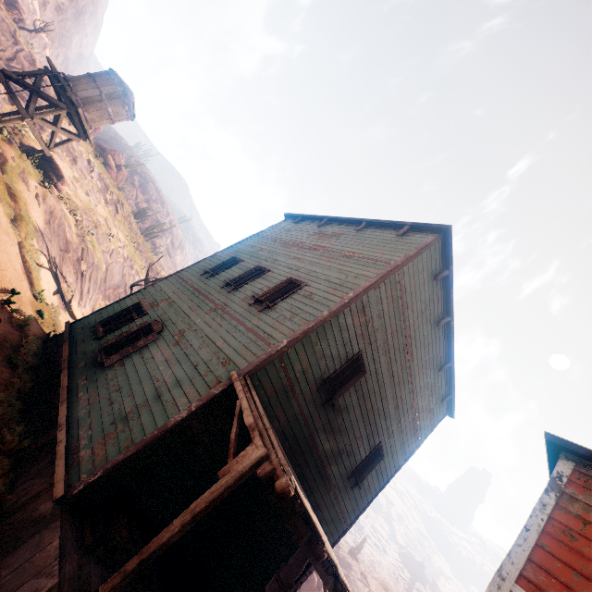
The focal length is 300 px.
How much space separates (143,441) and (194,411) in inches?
35.6

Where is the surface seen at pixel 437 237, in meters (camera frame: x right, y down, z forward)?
(4.05, -1.69, 8.50)

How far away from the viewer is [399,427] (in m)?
10.3

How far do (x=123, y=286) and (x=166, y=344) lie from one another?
81.5ft

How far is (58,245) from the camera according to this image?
16.9 m

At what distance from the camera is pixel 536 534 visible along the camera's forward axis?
3760 millimetres

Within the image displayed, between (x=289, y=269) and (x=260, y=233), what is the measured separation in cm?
512

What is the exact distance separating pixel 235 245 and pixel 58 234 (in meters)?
11.8

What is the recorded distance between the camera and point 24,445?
564cm

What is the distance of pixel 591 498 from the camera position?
12.8 ft

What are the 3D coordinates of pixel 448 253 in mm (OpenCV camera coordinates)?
(4526, -1252, 8805)

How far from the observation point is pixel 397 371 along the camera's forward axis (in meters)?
9.19

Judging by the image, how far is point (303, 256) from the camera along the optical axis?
1005 cm

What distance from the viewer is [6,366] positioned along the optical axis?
742 centimetres

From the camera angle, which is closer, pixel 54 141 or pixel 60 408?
pixel 60 408

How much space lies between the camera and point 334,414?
7875mm

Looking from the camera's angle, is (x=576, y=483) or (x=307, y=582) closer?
(x=576, y=483)

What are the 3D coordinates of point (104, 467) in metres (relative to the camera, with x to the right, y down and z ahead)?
(-3.09, 2.76, 4.76)

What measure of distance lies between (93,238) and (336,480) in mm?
26761

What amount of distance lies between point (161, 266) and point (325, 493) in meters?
58.2

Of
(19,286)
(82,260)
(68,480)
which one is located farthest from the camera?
(82,260)

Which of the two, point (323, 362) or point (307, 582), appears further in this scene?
point (307, 582)

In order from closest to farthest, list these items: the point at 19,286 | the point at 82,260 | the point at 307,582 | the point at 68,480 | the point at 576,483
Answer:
the point at 576,483
the point at 68,480
the point at 19,286
the point at 82,260
the point at 307,582
